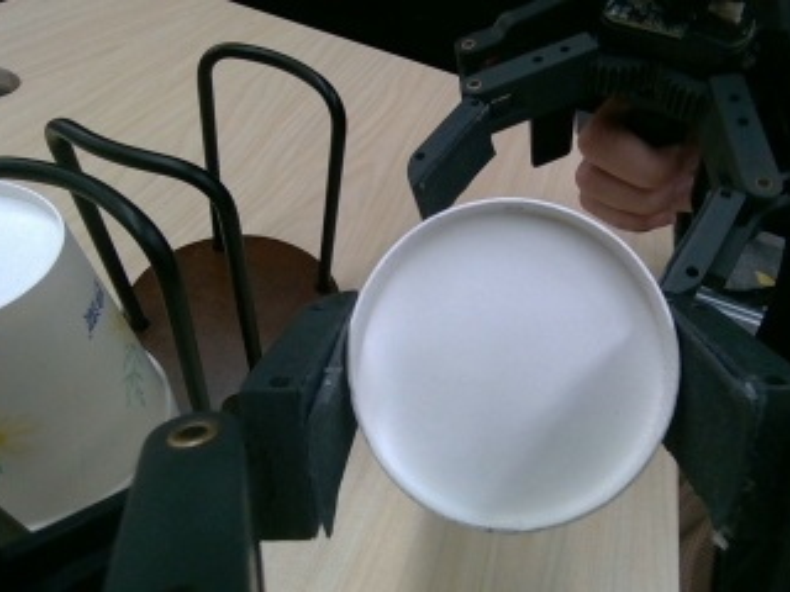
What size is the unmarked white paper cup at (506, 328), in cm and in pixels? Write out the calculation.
True span ≈ 5.1 cm
Edge pixels: (481, 203), (545, 525)
Span in the image = √((545 − 481)² + (525 − 203)²) = 328 px
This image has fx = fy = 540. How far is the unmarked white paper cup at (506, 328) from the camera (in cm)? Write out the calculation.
Distance = focal length × true span / span in the image = 540 × 5.1 / 328 = 8.4 cm
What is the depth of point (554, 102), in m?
0.19
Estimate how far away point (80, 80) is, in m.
0.40
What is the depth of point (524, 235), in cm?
8.7
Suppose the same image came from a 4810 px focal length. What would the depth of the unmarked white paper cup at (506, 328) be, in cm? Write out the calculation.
Distance = focal length × true span / span in the image = 4810 × 5.1 / 328 = 74.8 cm
